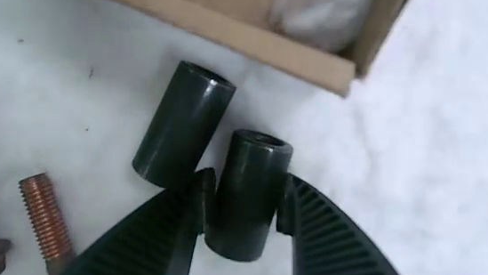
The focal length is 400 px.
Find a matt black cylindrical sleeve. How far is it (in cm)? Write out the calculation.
Pixel: (247, 213)
Edge pixels: (217, 186), (277, 207)
Apparent span = sqrt((277 - 217)^2 + (207 - 186)^2) = 64 px
Physical span ≈ 1.9 cm
Depth = focal length * physical span / apparent span = 400 * 1.9 / 64 = 11.9 cm
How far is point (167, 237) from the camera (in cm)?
9.8
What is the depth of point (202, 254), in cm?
13.9
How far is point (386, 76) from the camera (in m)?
0.128
